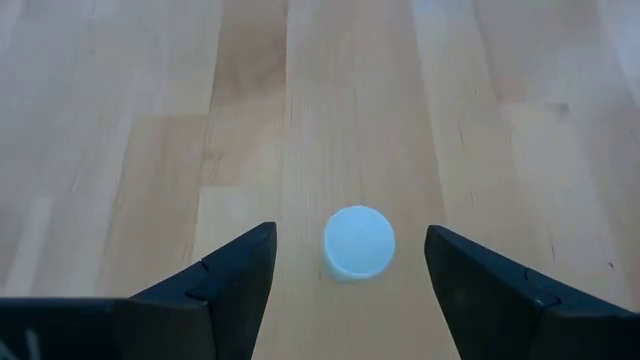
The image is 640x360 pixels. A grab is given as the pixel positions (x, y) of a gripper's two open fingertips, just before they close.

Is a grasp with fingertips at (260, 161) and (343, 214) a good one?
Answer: No

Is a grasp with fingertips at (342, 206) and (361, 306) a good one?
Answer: Yes

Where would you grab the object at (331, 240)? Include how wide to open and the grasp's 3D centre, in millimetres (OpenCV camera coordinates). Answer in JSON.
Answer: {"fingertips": [[308, 221], [396, 286]], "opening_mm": 48, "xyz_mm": [13, 31, 145]}

